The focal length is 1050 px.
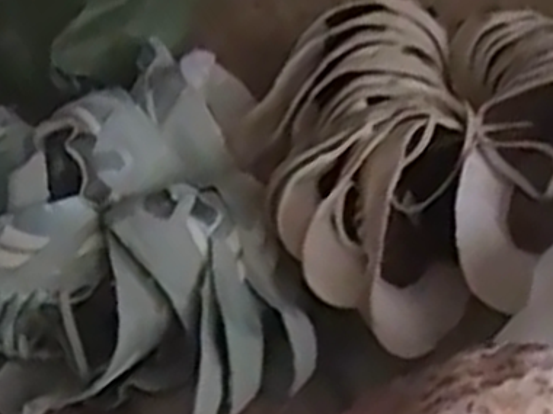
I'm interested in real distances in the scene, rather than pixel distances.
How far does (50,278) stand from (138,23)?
38.6 centimetres

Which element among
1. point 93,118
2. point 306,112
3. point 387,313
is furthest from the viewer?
point 306,112

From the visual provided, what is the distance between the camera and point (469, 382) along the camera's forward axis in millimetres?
417

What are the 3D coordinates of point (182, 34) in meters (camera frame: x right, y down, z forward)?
(-0.108, -0.200, 1.201)

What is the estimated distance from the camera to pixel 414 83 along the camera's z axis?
3.343 ft

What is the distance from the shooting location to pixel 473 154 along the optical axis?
0.91 m

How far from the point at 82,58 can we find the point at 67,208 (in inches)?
10.42

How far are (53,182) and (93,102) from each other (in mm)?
95

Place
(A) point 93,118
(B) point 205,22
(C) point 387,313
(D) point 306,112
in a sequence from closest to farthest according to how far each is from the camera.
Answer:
1. (C) point 387,313
2. (A) point 93,118
3. (D) point 306,112
4. (B) point 205,22

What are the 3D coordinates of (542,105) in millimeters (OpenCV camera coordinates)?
(233, -90, 950)

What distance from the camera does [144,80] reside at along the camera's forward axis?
3.357 feet

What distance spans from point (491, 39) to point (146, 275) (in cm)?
47.7

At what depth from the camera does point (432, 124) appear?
2.967 feet

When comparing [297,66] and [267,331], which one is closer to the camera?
[267,331]

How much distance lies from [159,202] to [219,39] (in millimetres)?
469

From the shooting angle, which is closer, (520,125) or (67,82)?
(520,125)

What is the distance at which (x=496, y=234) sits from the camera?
87.9cm

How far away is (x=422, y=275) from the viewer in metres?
0.90

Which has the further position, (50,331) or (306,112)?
(306,112)

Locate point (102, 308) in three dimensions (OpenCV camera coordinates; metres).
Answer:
(-0.148, 0.087, 0.882)

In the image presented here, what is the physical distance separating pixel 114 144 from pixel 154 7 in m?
0.28

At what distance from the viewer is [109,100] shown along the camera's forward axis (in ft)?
3.15

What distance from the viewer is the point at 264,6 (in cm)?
131.6
